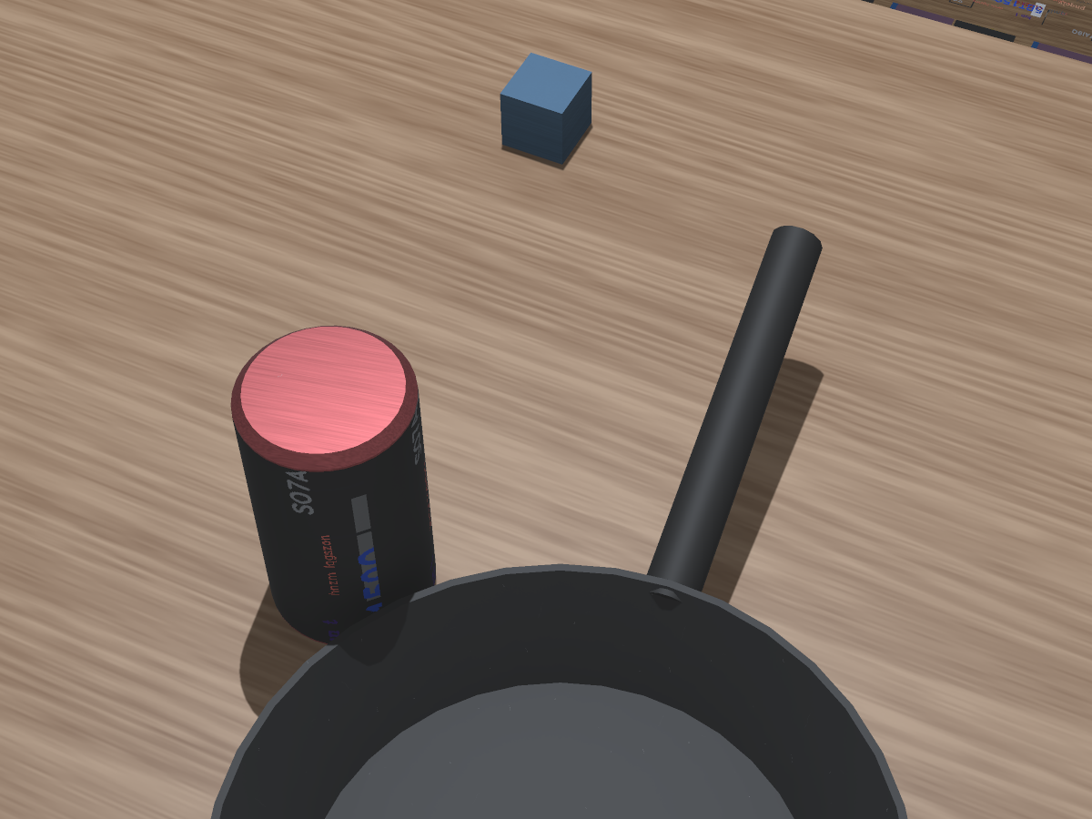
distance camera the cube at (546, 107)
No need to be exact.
around 35 in
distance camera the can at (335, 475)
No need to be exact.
around 26 in
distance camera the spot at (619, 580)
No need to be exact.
around 28 in
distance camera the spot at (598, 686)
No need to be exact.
around 29 in
